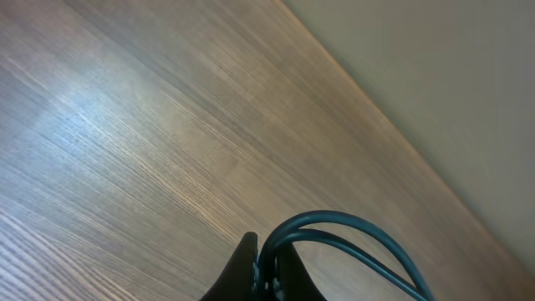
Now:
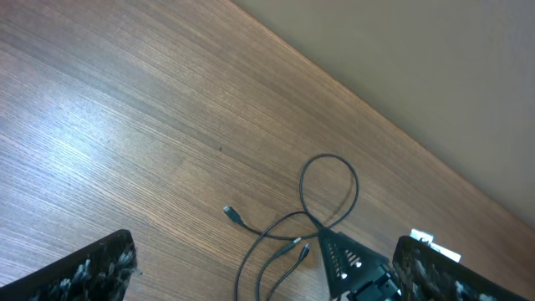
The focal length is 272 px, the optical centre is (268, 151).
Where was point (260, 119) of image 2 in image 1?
[308, 134]
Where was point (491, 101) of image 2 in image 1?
[523, 154]
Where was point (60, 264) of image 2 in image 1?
on the gripper
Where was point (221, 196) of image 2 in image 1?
[266, 202]
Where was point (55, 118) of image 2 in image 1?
[130, 105]
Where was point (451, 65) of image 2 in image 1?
[494, 116]
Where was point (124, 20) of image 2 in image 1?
[201, 21]
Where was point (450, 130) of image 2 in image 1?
[475, 172]
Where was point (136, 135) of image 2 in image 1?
[199, 133]
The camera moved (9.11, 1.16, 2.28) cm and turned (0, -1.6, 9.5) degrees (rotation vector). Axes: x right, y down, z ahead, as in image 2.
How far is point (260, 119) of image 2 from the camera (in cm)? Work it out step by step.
Match in image 1: (308, 134)
Lens distortion: small
With the camera's turn undone = (308, 134) rotated by (0, 1.6, -9.5) degrees = (312, 127)
Shift in x = 312 - 260 = 52 px
Pixels from centre = 312 - 268 = 44 px
Depth = (focal length * move right - pixels from centre * move ahead) / shift = (272 * 9.11 - 44 * 2.28) / 52 = (2477.92 - 100.32) / 52 = 2377.6 / 52 = 45.7 cm
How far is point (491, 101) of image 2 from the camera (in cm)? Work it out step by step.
Match in image 1: (523, 154)
Lens distortion: small
With the camera's turn undone = (523, 154) rotated by (0, 1.6, -9.5) degrees = (535, 110)
Shift in x = 535 - 491 = 44 px
Pixels from centre = 535 - 268 = 267 px
Depth = (focal length * move right - pixels from centre * move ahead) / shift = (272 * 9.11 - 267 * 2.28) / 44 = (2477.92 - 608.76) / 44 = 1869.16 / 44 = 42.5 cm
